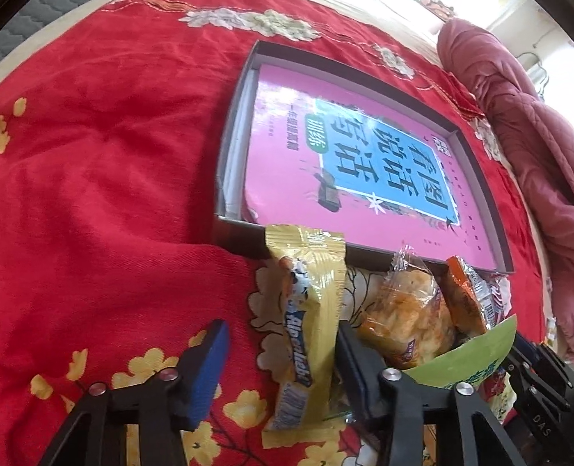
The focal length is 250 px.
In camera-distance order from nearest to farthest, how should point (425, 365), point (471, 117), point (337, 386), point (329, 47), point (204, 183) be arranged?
point (425, 365)
point (337, 386)
point (204, 183)
point (329, 47)
point (471, 117)

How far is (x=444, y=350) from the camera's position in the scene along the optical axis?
13.3 cm

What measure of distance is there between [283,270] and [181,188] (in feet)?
0.276

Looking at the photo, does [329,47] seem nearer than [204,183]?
No

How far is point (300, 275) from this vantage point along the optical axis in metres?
0.103

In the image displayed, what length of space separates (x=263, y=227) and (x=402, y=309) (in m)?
0.083

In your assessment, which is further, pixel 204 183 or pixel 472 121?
pixel 472 121

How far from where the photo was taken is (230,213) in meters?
0.138

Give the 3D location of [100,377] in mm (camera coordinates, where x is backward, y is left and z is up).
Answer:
(-80, 88, -64)

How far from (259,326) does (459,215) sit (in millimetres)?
245

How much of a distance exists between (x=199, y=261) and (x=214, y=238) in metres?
0.015

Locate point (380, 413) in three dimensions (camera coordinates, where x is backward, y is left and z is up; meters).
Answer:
(-0.057, -0.028, -0.052)

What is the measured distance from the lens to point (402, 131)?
26.3 centimetres

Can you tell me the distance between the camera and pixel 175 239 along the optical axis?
0.421ft

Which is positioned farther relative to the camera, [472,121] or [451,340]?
[472,121]

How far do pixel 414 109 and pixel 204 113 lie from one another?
0.868 ft

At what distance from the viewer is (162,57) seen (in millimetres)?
177

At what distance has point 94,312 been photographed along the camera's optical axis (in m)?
0.089

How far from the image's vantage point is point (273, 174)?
16.8 centimetres

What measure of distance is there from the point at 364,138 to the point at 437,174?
104 mm

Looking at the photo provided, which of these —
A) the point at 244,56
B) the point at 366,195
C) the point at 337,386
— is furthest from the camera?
the point at 244,56

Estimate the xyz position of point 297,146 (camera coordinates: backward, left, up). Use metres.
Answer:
(-0.188, -0.008, 0.067)

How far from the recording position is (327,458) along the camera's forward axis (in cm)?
9.8
